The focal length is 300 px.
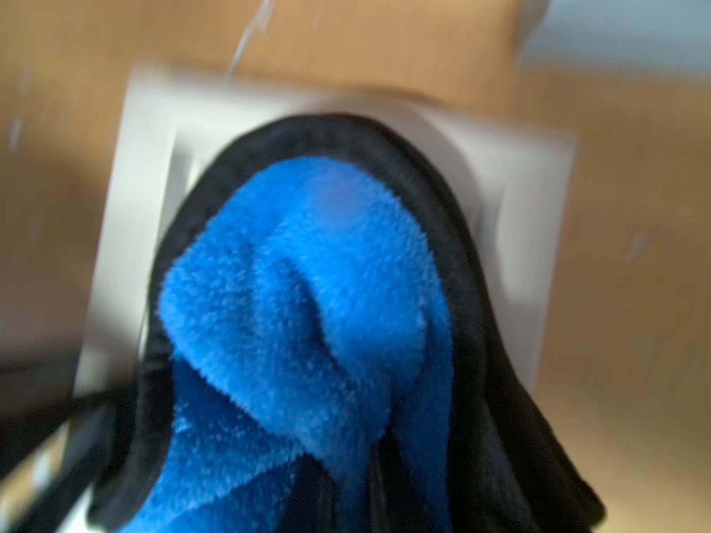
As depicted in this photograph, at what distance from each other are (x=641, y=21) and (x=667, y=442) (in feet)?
0.433

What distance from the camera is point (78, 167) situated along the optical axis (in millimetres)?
113

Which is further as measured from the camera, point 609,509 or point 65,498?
point 609,509

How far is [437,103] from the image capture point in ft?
0.372

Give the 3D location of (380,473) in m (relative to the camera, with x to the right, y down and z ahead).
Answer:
(0.005, 0.039, 0.061)

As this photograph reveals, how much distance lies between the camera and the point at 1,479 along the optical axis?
0.064 meters

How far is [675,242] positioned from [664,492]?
3.20 inches

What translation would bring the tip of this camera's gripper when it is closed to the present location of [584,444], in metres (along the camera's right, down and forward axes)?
(0.087, 0.008, 0.017)

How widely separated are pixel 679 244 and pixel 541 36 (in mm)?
84

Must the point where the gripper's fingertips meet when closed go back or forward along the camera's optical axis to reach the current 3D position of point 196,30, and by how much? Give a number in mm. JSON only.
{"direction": "forward", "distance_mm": 19}

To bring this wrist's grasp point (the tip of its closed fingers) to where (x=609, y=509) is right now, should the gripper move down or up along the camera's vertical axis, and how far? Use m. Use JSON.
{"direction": "down", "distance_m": 0.029}

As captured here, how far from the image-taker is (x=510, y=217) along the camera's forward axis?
0.112 meters

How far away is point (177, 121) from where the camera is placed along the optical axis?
102 millimetres

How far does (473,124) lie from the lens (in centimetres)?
11.3

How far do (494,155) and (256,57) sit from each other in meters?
0.097

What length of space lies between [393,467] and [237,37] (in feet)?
0.471

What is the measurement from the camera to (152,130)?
0.336 feet

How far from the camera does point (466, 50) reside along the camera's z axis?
0.373 ft

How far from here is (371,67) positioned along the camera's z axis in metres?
0.114

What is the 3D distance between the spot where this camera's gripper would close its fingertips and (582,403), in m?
0.089

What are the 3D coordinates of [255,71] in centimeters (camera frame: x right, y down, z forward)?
(-3.9, -7.1, 11.3)

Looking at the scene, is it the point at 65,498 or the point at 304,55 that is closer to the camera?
the point at 65,498

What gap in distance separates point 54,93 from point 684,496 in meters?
0.276

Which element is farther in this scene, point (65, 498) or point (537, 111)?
point (537, 111)

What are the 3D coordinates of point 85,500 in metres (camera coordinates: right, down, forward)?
(-0.073, 0.059, 0.075)
